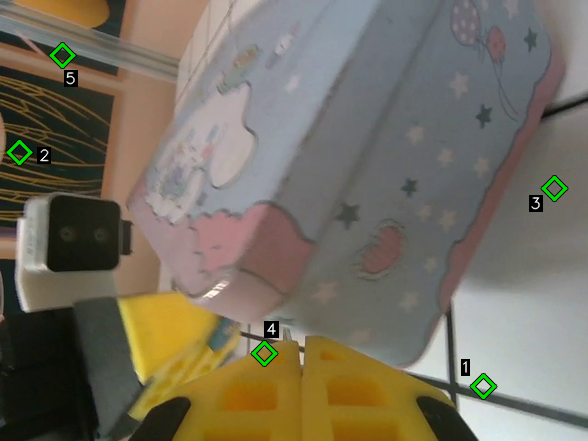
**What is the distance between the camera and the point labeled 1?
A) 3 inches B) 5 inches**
B

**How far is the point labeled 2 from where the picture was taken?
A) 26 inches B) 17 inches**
A

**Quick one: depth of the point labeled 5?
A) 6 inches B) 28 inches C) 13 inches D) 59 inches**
B

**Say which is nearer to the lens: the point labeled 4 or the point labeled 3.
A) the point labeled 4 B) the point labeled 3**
A

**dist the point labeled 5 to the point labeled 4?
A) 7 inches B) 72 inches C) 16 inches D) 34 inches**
D

